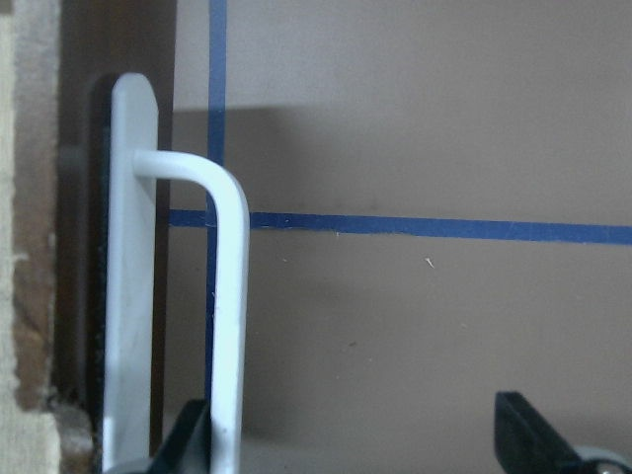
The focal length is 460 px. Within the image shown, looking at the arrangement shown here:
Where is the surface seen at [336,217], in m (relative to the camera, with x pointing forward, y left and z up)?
(0.257, -0.008, 0.009)

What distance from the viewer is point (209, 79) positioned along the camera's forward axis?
263 millimetres

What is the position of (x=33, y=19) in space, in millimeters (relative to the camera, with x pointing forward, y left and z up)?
(93, 60, 44)

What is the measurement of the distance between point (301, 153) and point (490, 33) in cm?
11.9

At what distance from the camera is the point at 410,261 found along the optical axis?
25.3 cm

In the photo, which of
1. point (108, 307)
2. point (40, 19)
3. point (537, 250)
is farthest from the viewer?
point (537, 250)

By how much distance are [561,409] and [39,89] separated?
0.891 feet

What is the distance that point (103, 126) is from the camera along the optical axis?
0.114 metres

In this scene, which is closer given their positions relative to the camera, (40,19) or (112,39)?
(40,19)

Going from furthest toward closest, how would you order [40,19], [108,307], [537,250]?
[537,250] > [108,307] > [40,19]

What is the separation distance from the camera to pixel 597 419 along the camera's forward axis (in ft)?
0.799

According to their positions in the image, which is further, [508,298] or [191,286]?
[191,286]

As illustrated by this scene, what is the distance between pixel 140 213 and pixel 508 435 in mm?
125

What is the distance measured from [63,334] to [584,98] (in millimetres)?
255

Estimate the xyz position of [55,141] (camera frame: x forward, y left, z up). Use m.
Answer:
(0.095, 0.055, 0.019)

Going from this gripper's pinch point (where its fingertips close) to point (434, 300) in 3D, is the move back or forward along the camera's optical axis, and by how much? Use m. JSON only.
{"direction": "forward", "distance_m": 0.092}

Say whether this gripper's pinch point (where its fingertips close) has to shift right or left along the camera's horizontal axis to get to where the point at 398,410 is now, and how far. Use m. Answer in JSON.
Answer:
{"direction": "right", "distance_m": 0.032}

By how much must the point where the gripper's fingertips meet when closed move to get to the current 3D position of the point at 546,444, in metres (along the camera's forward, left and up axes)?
(-0.047, -0.045, 0.008)

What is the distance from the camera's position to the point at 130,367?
122mm

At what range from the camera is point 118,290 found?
117 millimetres

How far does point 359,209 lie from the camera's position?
10.04 inches

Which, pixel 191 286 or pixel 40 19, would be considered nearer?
pixel 40 19

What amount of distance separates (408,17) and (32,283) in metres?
0.226

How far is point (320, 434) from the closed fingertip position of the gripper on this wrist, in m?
0.118

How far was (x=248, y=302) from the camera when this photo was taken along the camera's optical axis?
0.872 ft

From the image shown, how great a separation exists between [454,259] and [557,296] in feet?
0.187

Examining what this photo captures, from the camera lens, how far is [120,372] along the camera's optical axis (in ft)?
0.384
